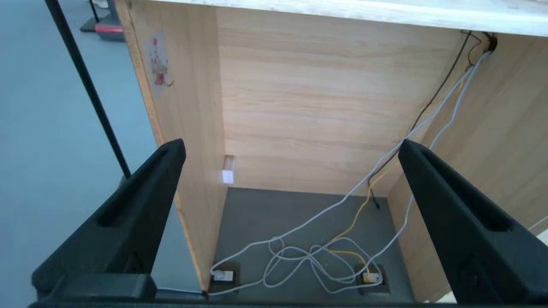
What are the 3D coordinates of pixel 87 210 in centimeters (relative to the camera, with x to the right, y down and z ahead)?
(-77.8, 20.1, 119.2)

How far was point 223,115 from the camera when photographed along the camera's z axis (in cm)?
100.8

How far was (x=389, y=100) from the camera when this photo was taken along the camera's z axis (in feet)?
3.154

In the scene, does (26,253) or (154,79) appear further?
(26,253)

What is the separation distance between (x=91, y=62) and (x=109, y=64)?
5.34 inches

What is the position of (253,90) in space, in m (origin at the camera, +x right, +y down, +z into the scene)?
(-0.071, -0.232, 0.935)

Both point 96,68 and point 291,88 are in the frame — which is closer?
point 291,88

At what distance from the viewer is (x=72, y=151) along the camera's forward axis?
1.327m

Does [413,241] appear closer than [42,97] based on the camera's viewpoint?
Yes

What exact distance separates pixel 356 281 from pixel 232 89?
833mm

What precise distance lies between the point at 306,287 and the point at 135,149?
93.8cm

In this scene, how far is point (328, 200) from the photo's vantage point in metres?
1.298

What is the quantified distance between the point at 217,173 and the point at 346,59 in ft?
1.818

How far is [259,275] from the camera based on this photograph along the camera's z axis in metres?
1.074

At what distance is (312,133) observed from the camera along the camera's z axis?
3.516 ft

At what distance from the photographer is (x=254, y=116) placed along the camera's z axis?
1014 mm

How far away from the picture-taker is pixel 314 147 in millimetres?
1121

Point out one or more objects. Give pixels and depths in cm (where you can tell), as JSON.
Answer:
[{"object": "grey floor", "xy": [43, 171], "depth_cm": 127.4}, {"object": "white block", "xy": [228, 176], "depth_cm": 111.9}, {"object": "dark mat", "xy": [257, 222], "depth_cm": 120.4}, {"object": "black pole", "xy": [90, 94]}, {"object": "small flowered sticker", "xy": [158, 60], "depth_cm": 40.1}, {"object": "yellow cable", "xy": [349, 252]}]
